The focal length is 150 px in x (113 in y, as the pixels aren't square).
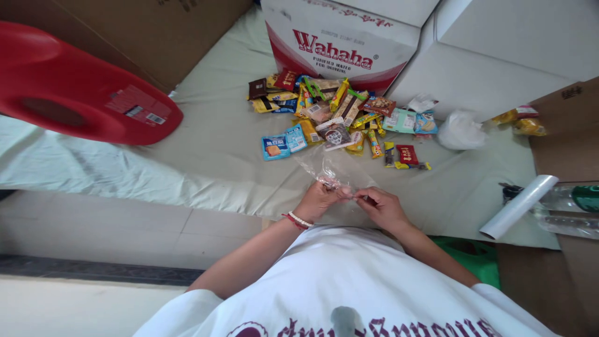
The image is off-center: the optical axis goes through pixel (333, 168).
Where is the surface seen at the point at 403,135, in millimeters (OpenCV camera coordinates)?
(223, -140, 472)

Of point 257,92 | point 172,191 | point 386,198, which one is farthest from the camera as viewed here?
point 257,92

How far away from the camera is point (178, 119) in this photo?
368 millimetres

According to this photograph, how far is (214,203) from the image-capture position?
34.3 centimetres

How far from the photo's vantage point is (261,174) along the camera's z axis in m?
0.371

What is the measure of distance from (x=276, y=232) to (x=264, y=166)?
0.207 meters

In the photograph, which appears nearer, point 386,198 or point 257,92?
point 386,198

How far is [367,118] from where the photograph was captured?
1.349 feet

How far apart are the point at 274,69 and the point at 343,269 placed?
678 millimetres

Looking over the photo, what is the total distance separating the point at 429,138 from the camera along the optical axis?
0.484m

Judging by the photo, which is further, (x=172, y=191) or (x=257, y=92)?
(x=257, y=92)

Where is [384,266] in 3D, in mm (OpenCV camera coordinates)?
(74, 190, 219)

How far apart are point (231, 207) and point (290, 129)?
28.8cm

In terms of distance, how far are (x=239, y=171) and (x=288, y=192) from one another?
0.136 m

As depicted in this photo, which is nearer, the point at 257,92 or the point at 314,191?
the point at 314,191

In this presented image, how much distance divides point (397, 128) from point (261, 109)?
1.276 ft

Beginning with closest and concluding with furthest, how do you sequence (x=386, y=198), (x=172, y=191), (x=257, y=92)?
(x=386, y=198)
(x=172, y=191)
(x=257, y=92)

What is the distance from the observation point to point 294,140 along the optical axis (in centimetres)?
39.0

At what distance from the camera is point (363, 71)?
385 mm

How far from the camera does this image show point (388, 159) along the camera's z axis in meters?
0.426

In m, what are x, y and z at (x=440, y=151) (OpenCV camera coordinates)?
(0.342, -0.073, 0.472)

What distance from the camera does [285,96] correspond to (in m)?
0.402

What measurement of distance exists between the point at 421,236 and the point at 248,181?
0.403 m
